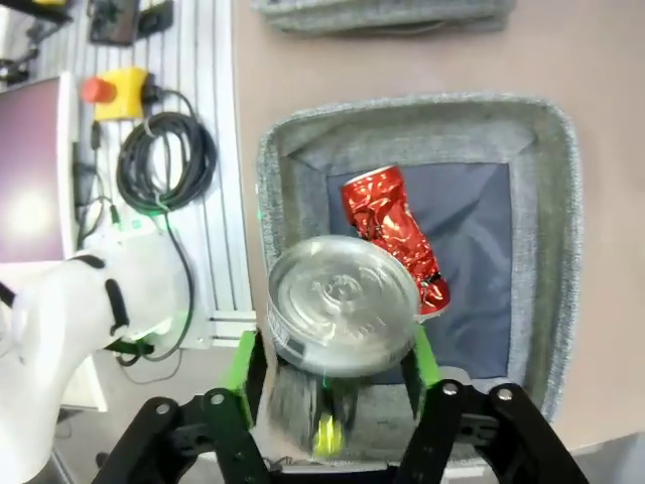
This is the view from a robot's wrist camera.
The spot at (96,220) and the crumpled red can at (394,235) sit about 50.0 cm from each other.
From the viewpoint of this photo, the crumpled red can at (394,235) is 27.4 cm away.
Comparing the grey woven-fabric Can basket at (559,231) with the spot at (112,367), the nearer to the camera is the grey woven-fabric Can basket at (559,231).
When the spot at (456,389) and the spot at (93,242) are compared by camera distance, the farther is the spot at (93,242).
